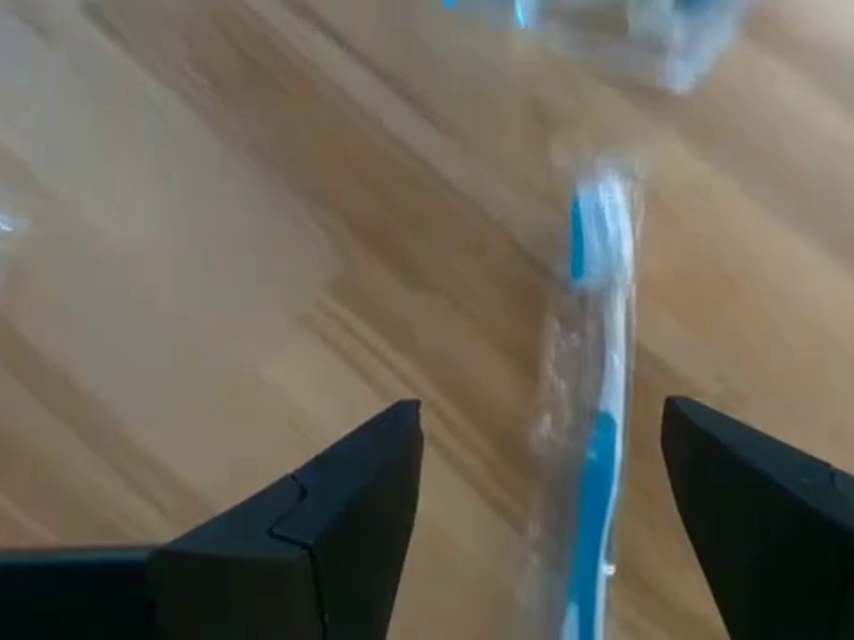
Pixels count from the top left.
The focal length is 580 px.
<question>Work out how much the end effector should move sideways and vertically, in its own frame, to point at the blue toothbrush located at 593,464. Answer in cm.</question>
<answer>right 1.6 centimetres, then down 3.7 centimetres</answer>
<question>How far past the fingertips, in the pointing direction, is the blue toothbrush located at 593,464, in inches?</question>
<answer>1.5 inches</answer>
